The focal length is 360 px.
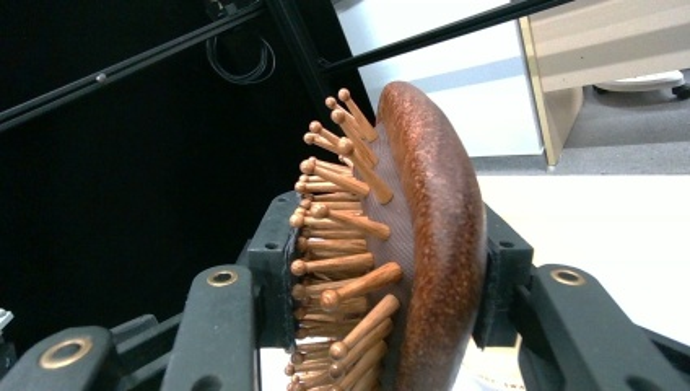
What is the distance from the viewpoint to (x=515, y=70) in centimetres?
127.9

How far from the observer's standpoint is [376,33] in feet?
4.931

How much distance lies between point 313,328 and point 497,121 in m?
1.524

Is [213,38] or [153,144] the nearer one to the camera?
[153,144]

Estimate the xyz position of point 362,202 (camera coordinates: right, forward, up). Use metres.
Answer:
(0.005, 0.100, -0.002)

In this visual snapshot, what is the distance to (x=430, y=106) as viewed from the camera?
84mm

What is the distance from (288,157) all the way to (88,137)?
73.9cm

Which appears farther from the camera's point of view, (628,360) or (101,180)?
(101,180)

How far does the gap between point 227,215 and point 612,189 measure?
1.276 meters

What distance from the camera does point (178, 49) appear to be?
118.3cm

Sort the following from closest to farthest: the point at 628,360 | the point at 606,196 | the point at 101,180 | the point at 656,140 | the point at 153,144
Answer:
the point at 628,360
the point at 606,196
the point at 101,180
the point at 153,144
the point at 656,140

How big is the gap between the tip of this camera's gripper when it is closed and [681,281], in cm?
29.7

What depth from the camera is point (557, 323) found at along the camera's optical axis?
0.063 meters

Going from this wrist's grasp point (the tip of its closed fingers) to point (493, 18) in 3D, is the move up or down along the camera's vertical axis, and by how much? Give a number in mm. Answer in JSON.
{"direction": "up", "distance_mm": 481}

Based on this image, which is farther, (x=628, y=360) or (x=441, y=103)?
(x=441, y=103)

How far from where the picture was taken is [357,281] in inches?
3.09

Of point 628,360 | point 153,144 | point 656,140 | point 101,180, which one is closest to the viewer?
point 628,360

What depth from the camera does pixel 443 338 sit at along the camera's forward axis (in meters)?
0.067

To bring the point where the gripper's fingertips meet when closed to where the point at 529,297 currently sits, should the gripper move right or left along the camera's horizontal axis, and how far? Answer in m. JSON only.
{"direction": "right", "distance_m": 0.031}

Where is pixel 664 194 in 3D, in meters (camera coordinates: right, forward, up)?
(0.327, 0.358, 0.000)

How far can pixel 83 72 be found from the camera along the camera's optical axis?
1.055m

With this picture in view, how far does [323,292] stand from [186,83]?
1.390 m

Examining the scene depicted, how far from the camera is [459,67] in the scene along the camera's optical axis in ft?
4.544

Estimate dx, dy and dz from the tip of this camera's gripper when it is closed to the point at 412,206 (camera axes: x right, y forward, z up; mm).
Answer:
(5, -39, 4)

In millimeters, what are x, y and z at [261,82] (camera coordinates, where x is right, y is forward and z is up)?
(-345, 1471, 470)

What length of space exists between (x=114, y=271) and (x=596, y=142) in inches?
73.51

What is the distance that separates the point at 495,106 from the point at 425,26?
0.416 metres
